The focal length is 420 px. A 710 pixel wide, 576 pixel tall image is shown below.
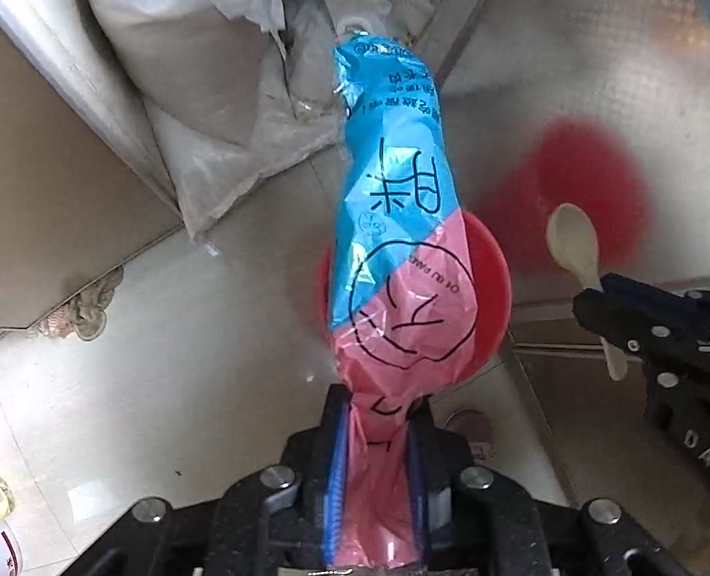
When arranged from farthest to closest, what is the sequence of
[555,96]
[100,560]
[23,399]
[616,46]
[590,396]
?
[23,399], [590,396], [555,96], [616,46], [100,560]

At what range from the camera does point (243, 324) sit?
665 millimetres

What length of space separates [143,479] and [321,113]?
2.196 feet

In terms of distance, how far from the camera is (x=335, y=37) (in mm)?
447

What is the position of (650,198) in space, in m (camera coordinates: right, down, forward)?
(0.233, -0.072, 0.265)

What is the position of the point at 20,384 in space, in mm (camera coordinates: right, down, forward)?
(-638, 181, 590)

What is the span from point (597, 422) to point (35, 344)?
934mm

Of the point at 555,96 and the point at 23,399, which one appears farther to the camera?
the point at 23,399

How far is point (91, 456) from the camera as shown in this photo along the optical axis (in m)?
0.600

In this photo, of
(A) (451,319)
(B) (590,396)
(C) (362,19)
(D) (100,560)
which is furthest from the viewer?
(B) (590,396)

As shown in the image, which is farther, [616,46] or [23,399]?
[23,399]

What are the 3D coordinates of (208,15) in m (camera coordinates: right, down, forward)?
(-0.130, -0.237, 0.292)

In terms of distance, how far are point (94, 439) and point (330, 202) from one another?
0.601m

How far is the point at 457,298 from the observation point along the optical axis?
4.69 inches

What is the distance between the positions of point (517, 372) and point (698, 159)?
0.518m

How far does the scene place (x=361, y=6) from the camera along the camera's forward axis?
39.9 cm

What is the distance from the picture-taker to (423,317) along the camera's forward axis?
4.58 inches

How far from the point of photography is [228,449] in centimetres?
63.9

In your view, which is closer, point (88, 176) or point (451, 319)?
point (451, 319)

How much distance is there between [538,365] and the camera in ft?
1.906

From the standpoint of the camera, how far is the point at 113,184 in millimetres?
377

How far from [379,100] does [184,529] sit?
146mm

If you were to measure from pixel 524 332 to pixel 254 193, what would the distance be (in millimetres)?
495
